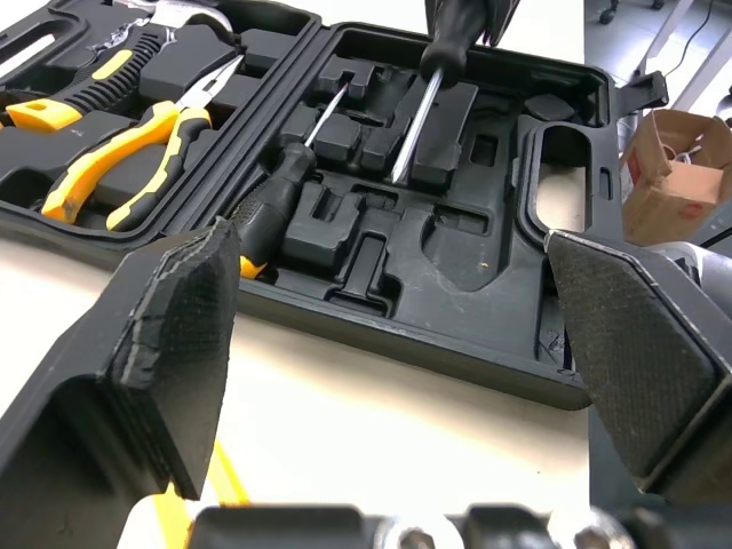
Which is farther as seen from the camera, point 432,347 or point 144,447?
point 432,347

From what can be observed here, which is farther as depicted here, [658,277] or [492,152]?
[492,152]

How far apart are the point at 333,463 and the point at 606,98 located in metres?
0.263

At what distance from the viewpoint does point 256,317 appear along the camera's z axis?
18.9 cm

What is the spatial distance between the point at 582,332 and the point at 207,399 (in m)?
0.070

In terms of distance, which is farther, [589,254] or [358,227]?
[358,227]

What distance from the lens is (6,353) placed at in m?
0.174

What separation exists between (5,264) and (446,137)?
0.228 meters

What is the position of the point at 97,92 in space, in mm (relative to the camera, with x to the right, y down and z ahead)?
(-153, -102, 253)

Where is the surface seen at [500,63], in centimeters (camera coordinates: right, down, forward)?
(9.0, -13.7, 29.4)

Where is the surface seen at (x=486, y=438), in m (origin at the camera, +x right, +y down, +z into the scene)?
(0.044, 0.061, 0.160)

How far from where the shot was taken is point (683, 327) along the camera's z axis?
6.0 cm

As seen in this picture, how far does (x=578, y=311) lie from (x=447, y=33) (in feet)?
0.575

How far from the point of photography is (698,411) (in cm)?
5.7

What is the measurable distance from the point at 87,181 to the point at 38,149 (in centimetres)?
3.6

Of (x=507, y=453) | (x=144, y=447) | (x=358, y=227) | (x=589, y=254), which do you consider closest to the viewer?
(x=144, y=447)

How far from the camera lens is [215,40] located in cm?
29.8

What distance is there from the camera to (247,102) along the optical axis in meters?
0.250

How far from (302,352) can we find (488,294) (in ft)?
0.259

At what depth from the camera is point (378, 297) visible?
0.192 meters

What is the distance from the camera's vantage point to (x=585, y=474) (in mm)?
150

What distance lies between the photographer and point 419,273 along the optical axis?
0.613 feet

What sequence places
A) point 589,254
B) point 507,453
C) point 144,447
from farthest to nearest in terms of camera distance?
1. point 507,453
2. point 589,254
3. point 144,447
